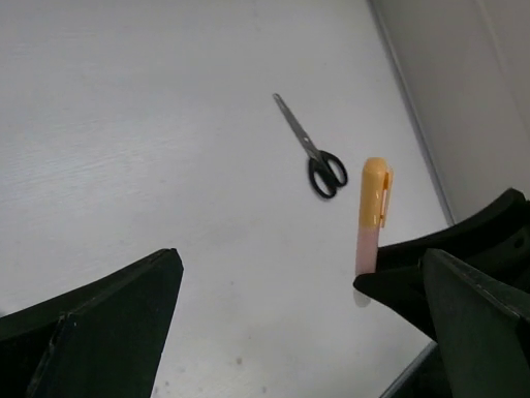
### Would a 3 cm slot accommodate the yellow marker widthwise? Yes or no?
Yes

